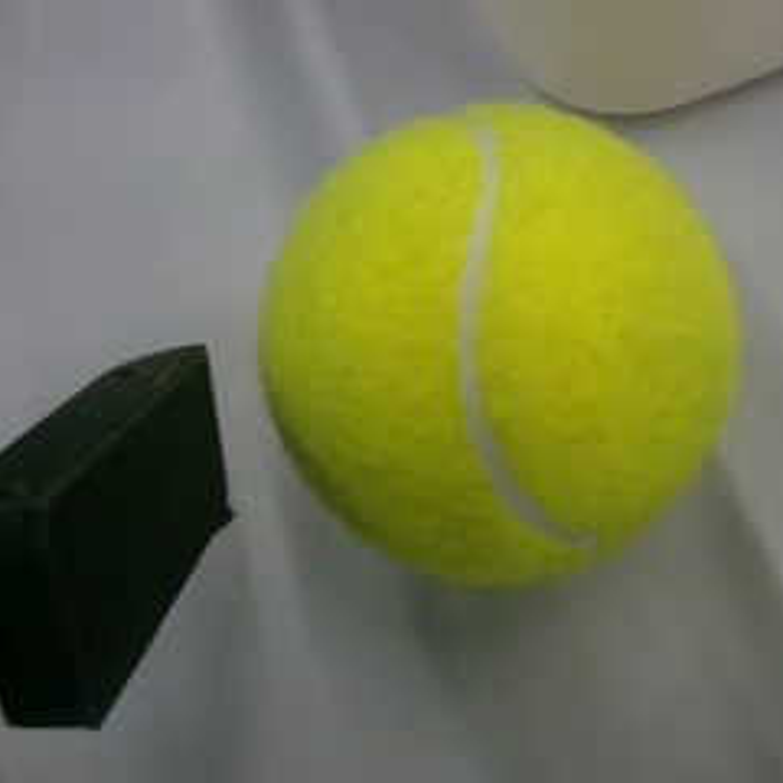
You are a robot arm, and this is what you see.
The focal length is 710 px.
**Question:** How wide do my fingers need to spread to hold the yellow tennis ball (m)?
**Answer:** Roughly 0.060 metres.

